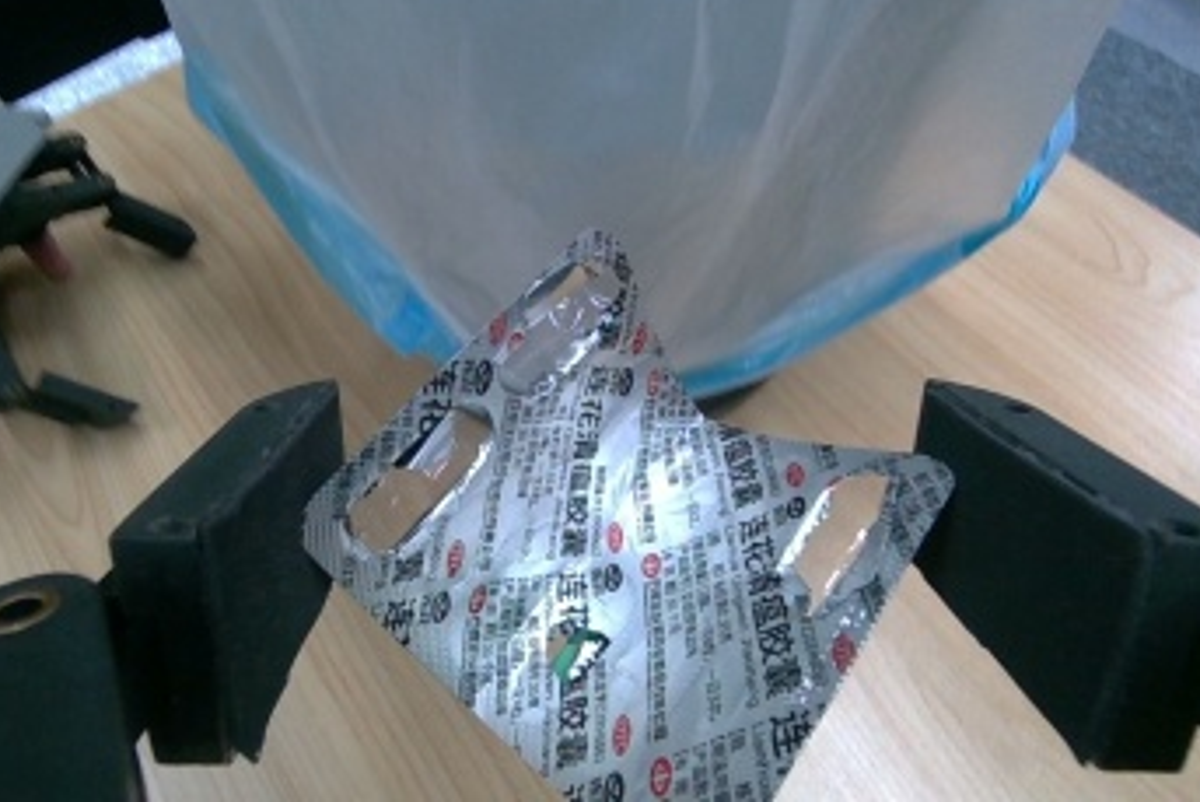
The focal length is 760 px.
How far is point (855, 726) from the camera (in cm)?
27.0
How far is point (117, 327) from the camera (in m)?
0.378
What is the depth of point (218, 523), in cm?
6.7
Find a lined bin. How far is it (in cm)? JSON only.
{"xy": [641, 134], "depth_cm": 11.8}
